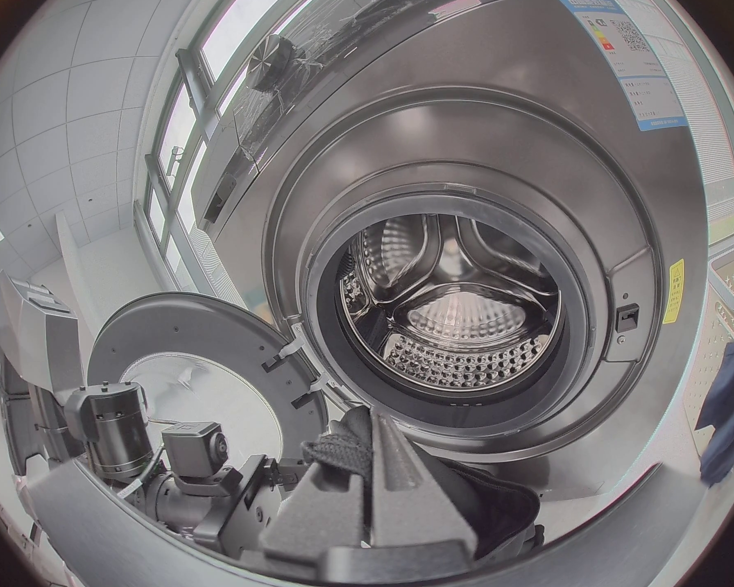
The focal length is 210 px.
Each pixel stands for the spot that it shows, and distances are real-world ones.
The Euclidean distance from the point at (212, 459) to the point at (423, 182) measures 24.1 cm.
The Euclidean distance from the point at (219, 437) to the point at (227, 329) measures 19.1 cm.
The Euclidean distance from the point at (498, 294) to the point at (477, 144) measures 40.2 cm.
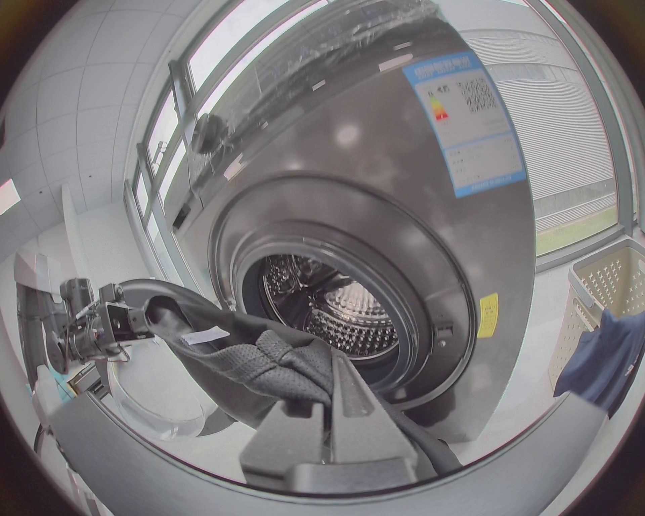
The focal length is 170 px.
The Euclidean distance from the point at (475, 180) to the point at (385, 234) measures 9.1 cm.
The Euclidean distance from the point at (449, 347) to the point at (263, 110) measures 33.7 cm.
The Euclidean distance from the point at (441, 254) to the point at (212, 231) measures 33.0 cm.
